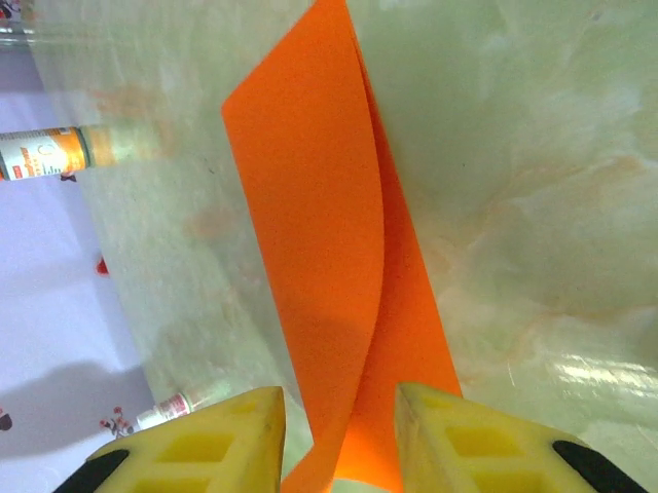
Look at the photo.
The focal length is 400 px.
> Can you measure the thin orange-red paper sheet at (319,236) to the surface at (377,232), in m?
Around 0.034 meters.
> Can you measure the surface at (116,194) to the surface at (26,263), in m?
Around 0.344 meters.
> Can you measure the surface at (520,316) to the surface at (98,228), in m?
Around 0.627 meters.
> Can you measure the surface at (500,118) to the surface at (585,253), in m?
Around 0.038 meters.
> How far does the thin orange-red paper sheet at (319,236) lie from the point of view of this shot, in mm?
Around 167 millimeters.
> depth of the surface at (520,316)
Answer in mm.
Around 109 millimeters.
